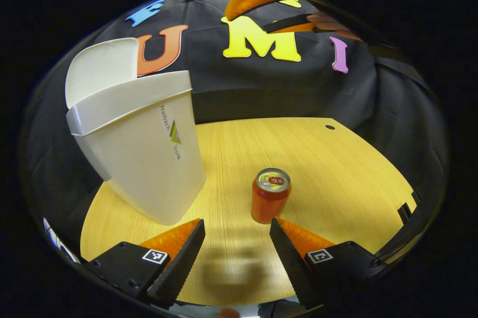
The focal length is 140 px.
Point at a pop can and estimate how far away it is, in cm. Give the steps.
Pixel: (272, 182)
Endpoints: (252, 195), (288, 196)
Size in pixels = sqrt((288 - 252)**2 + (196 - 195)**2) = 36 px
True size ~ 5.0 cm
Distance from the camera = focal length * true size / size in pixels = 140 * 5.0 / 36 = 19.4 cm
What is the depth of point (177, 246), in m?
0.084
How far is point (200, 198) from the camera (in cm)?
29.4
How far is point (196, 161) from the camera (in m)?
0.277
